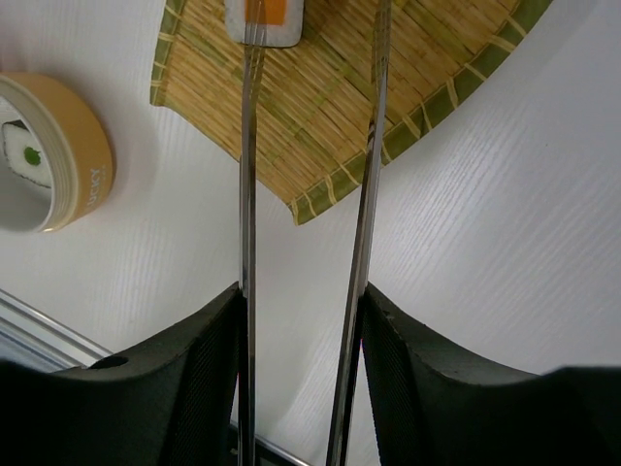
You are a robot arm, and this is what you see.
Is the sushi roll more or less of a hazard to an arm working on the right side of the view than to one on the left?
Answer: less
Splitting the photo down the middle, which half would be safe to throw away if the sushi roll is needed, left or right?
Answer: right
